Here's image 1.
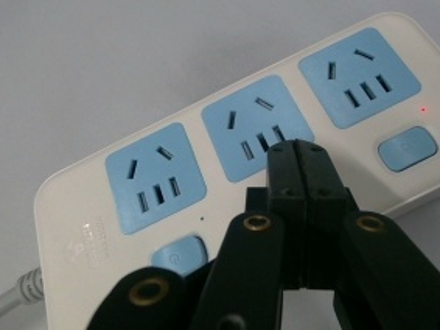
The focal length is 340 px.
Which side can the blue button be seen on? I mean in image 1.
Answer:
Right.
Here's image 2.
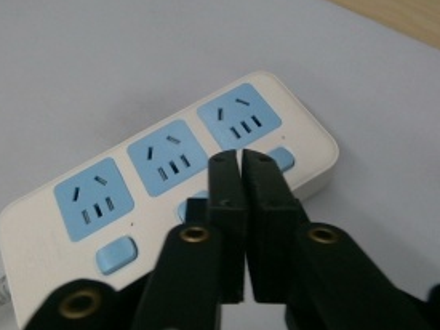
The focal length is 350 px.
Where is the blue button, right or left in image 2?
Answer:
Left.
